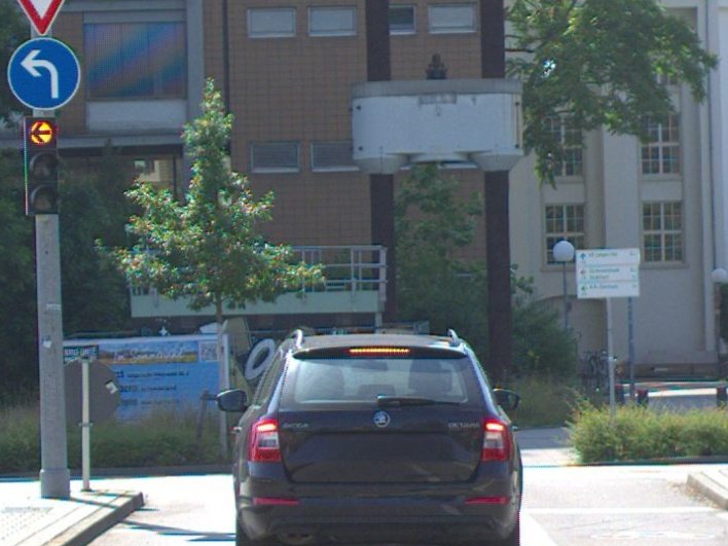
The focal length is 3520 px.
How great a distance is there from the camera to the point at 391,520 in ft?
66.9

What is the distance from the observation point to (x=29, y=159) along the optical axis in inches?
3129

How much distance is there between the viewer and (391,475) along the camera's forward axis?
20.5m

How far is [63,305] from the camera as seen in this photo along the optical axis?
245 ft

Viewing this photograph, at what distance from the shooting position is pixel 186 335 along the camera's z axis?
219 ft

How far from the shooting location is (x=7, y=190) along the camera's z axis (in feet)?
231

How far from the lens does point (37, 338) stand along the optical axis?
2936 inches

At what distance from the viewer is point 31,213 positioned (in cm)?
7007

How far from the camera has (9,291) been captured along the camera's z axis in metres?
70.2
